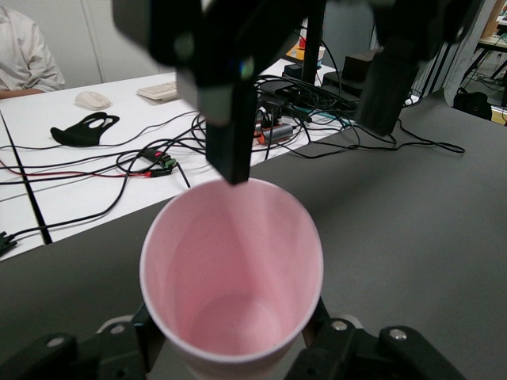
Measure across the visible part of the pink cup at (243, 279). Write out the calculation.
Physical span ≈ 6.7 cm
Edge pixels: (140, 279), (322, 279)
Span in the image = 322 − 140 = 182 px
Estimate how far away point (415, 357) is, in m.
0.094
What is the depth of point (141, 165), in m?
0.653
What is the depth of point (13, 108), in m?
0.856
